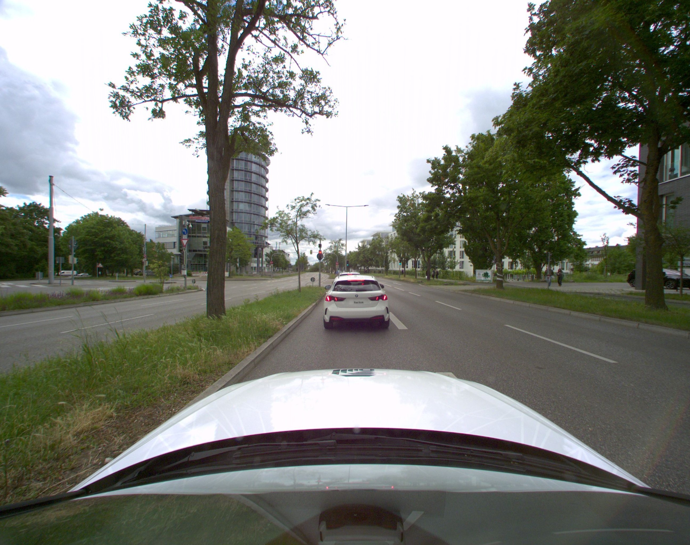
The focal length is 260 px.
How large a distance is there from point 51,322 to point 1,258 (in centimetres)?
5806

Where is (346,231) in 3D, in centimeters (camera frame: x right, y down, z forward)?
(-53, -594, 3899)

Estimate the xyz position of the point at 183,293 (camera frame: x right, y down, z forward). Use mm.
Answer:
(-13482, 1778, 20859)

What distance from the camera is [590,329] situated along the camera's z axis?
663cm

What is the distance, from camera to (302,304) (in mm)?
10634

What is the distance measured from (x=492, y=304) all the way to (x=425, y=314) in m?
4.63

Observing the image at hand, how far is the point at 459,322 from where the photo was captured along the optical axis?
7.63m

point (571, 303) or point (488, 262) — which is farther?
point (488, 262)

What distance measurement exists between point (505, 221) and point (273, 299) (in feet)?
51.1

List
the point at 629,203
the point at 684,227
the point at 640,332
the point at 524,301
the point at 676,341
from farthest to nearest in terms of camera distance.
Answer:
the point at 684,227
the point at 524,301
the point at 629,203
the point at 640,332
the point at 676,341

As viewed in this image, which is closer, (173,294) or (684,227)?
(684,227)

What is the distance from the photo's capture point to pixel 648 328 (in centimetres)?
642

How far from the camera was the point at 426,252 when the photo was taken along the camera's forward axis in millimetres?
31924

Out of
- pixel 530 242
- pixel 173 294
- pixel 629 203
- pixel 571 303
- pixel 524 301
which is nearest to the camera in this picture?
pixel 629 203

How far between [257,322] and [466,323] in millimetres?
5764

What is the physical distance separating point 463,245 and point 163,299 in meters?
31.9

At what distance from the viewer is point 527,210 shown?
51.0ft

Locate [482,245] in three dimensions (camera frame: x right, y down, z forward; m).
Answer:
(15.60, -3.00, 30.41)

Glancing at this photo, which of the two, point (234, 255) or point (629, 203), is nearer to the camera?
point (629, 203)

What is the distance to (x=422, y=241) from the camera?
33.4m

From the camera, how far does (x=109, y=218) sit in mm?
48815

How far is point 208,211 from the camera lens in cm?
647

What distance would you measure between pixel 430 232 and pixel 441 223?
3.48 ft
